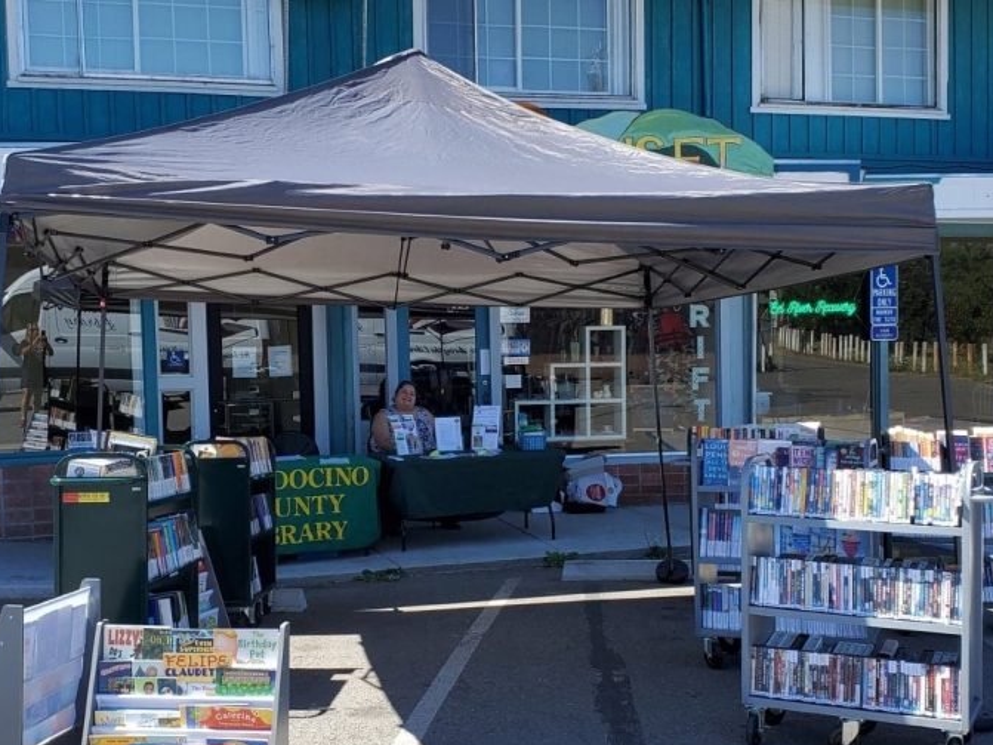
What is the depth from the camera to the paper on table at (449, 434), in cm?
1034.4
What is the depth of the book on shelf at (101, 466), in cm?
624.6
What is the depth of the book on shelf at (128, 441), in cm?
736.3
